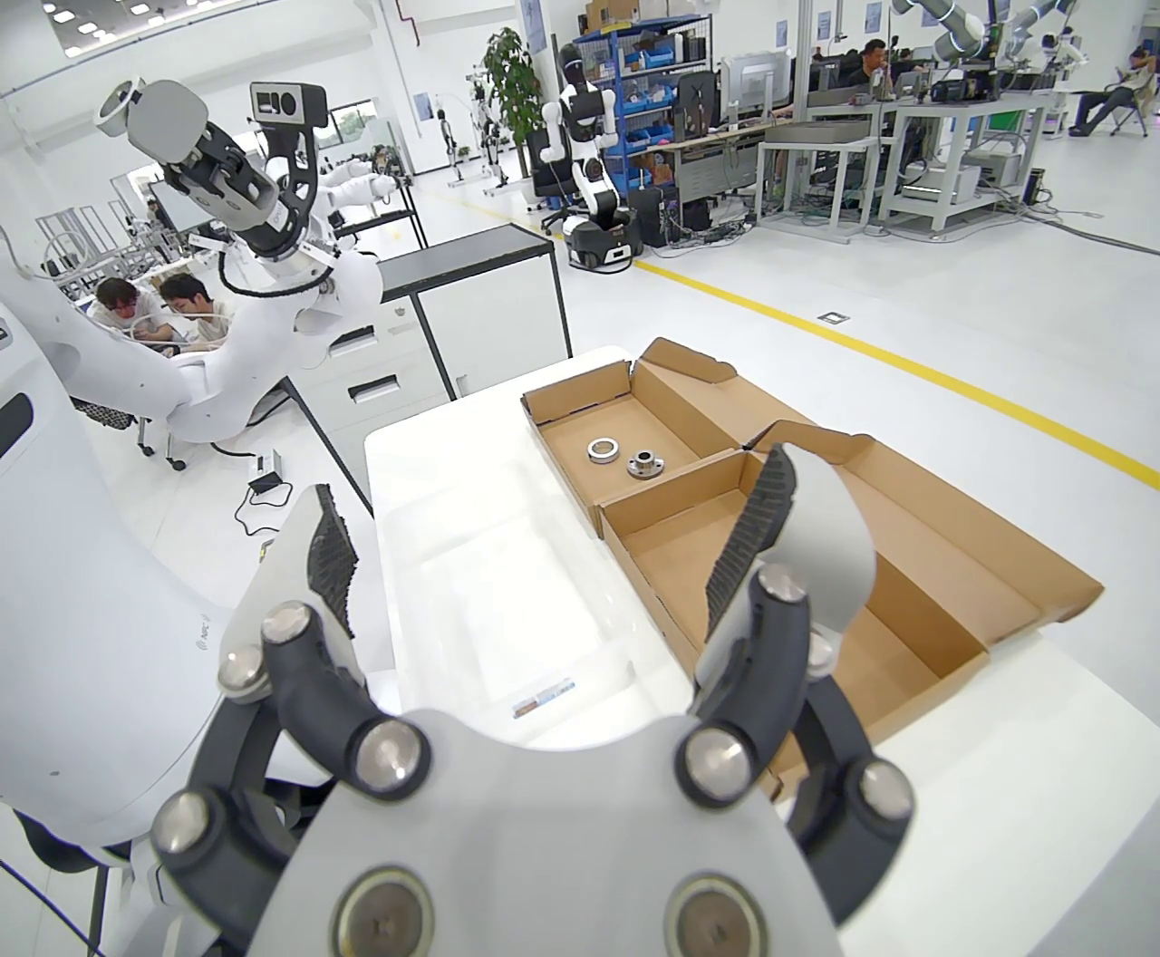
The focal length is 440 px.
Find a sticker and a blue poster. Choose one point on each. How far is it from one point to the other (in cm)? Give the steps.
Sticker: at (565, 686), depth ≈ 44.5 cm
Blue poster: at (537, 28), depth ≈ 425.1 cm
Offset across the image ≈ 470.2 cm
Depth offset = 425.1 - 44.5 = 380.6 cm
Straight-line distance = sqrt(offset across the image^2 + depth offset^2) = sqrt(470.2^2 + 380.6^2) = 604.9 cm
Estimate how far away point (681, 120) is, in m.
3.582
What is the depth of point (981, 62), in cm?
265.6
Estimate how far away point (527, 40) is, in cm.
438.8
